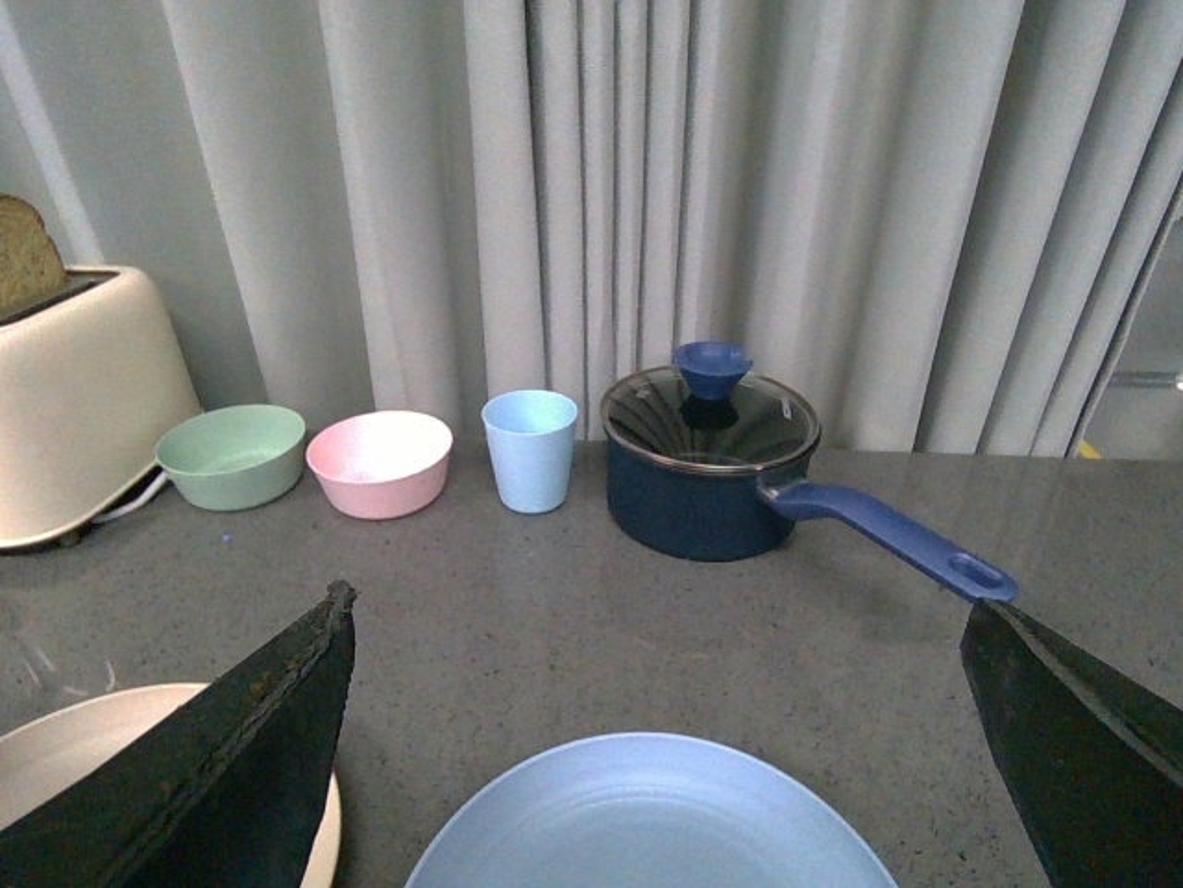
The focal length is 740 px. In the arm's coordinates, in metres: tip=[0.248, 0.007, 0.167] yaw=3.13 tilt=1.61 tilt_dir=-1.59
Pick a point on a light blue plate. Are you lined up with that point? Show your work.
Light blue plate: at (647, 814)
Going straight down, the gripper lands: below the picture
Error right in the picture ~ 0.012 m
Error up in the picture ~ 0.161 m
Picture right, in the arm's axes = (cos(yaw), sin(yaw)) = (cos(3.13), sin(3.13)) = (-1.000, 0.012)
Picture up, in the arm's axes = (-sin(yaw), cos(yaw)) = (-0.012, -1.000)
Move = error right * picture right + error up * picture up = 0.012 * (-1.000, 0.012) + 0.161 * (-0.012, -1.000) = (-0.014, -0.161) m
Target = tip + move = (0.248, 0.007) + (-0.014, -0.161) = (0.234, -0.154) m
Length of the move = sqrt((-0.014)**2 + (-0.161)**2) = 0.162 m
Lined up (within 0.02 m)? 0.162 >= 0.02, so no
